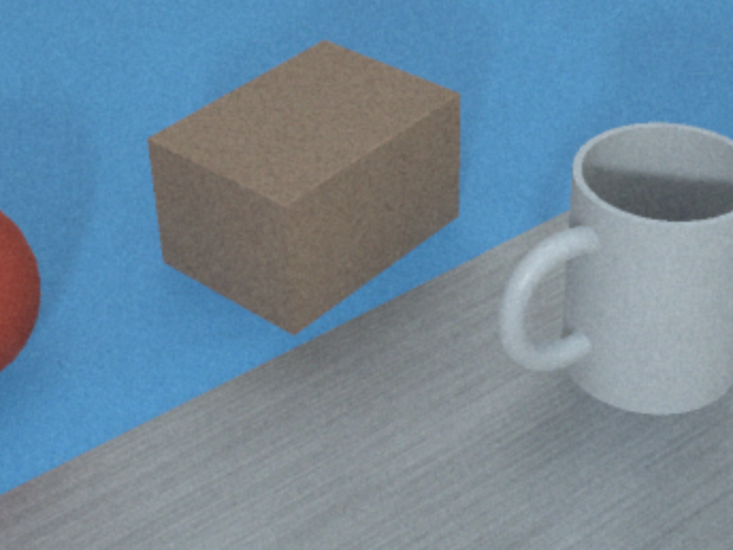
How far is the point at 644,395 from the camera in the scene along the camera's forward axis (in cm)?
52.6

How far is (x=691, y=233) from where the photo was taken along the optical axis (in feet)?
1.58

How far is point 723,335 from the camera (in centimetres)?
51.6

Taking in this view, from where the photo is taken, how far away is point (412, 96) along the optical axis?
0.59 metres

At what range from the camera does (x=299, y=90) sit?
1.964 feet

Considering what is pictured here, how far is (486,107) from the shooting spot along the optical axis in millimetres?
705

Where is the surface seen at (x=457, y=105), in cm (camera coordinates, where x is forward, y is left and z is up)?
(59.6, -3.7, 7.0)

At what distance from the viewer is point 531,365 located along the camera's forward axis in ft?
1.69

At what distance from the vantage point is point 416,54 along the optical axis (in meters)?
0.75

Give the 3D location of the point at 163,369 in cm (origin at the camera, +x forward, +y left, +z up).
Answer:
(55.7, 7.8, -3.6)

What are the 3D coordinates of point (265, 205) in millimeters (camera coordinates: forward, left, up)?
(541, 38, 26)

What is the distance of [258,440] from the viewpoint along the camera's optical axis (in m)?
0.52
